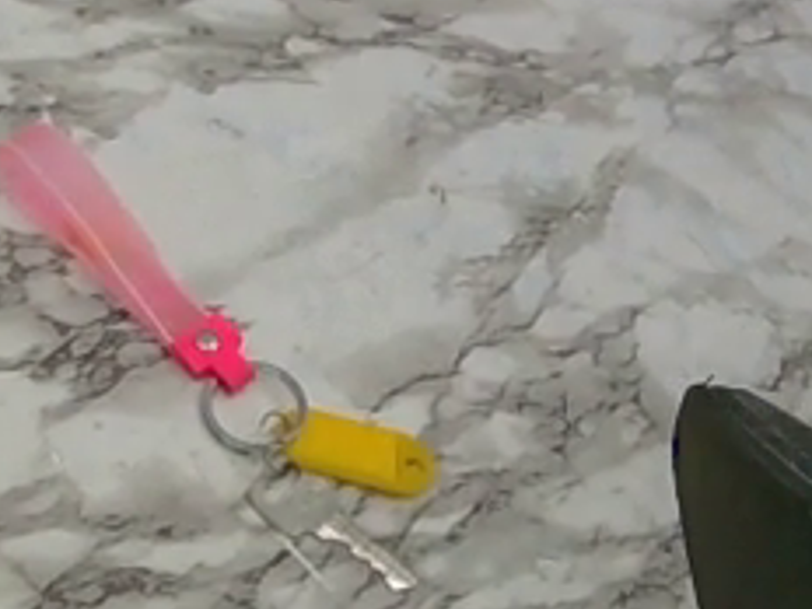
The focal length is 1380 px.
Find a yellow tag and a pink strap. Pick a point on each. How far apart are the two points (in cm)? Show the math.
Yellow tag: at (348, 449), depth ≈ 39.8 cm
Pink strap: at (43, 169), depth ≈ 42.9 cm
Gap in the image plane ≈ 12.6 cm
Depth gap = 42.9 - 39.8 = 3.1 cm
Total distance = sqrt(gap in the image plane^2 + depth gap^2) = sqrt(12.6^2 + 3.1^2) = 13.0 cm
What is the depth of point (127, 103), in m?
0.462
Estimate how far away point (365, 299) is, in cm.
44.4
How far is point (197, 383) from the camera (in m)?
0.400
